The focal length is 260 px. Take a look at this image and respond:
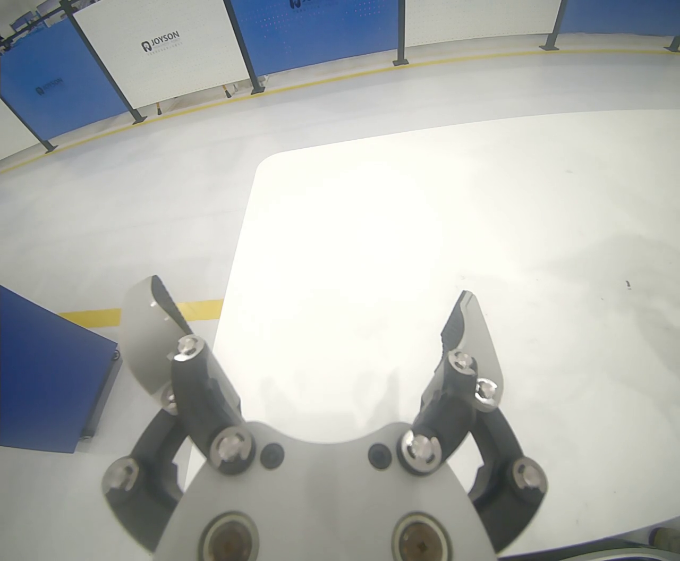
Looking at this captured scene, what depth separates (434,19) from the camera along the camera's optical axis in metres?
2.146

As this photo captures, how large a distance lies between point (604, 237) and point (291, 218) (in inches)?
16.70

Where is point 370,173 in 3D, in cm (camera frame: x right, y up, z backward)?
(6.9, 18.6, -44.1)

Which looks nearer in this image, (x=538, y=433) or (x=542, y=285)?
(x=538, y=433)

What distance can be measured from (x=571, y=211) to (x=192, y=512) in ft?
1.561

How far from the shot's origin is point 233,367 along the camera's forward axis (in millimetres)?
277

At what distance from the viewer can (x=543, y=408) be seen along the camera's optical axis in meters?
0.213

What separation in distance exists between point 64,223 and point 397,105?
9.321 feet

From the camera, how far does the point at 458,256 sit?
0.316 m

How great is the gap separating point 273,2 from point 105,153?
7.349 ft

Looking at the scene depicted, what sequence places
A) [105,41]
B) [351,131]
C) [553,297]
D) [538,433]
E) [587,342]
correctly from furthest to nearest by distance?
[105,41]
[351,131]
[553,297]
[587,342]
[538,433]

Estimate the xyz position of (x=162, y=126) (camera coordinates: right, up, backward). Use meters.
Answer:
(-1.825, 1.675, -2.657)

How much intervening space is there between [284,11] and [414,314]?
314.0 centimetres

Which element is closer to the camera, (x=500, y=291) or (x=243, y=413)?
(x=243, y=413)

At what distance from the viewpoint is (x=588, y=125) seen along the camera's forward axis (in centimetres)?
43.3

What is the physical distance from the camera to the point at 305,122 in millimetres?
2106

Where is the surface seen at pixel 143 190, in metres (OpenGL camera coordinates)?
(-1.472, 0.708, -1.936)

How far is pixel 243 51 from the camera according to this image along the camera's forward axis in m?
2.420

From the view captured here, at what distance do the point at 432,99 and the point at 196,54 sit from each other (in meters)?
2.378

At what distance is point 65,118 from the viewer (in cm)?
286.8

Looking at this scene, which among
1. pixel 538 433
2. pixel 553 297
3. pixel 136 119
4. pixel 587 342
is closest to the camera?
pixel 538 433

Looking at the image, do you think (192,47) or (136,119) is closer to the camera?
(192,47)

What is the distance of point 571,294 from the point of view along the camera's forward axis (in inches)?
10.45
